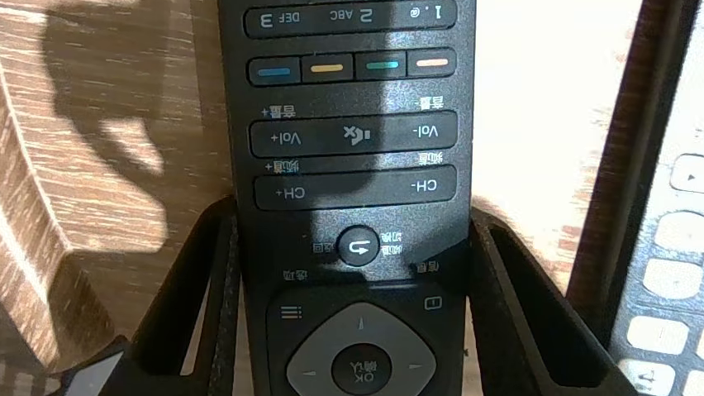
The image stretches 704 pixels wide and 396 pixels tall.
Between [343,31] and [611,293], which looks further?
[611,293]

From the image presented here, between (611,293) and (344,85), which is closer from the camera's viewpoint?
(344,85)

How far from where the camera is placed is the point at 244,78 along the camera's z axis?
0.100 metres

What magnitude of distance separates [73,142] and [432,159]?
87 millimetres

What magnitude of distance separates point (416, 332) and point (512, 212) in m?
0.046

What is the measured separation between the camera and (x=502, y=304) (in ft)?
0.299

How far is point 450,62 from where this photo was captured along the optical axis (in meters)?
0.102

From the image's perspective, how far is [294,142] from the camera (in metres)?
0.102

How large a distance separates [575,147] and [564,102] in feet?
0.037

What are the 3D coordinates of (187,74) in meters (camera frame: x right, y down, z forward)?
(-0.038, -0.029, 0.126)

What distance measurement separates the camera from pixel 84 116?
127mm

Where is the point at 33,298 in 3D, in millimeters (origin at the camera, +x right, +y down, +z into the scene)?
(-80, 25, 128)

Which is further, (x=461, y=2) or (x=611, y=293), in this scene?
(x=611, y=293)

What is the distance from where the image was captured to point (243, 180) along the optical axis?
103 mm

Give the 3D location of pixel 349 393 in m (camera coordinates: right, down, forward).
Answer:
(-0.001, 0.041, 0.110)

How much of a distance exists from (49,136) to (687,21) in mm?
146

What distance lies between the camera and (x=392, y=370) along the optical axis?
110 mm

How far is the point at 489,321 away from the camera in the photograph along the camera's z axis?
3.84 inches

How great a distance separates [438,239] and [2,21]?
0.358ft

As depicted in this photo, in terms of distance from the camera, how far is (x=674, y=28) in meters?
0.123

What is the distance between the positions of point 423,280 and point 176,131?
0.226ft
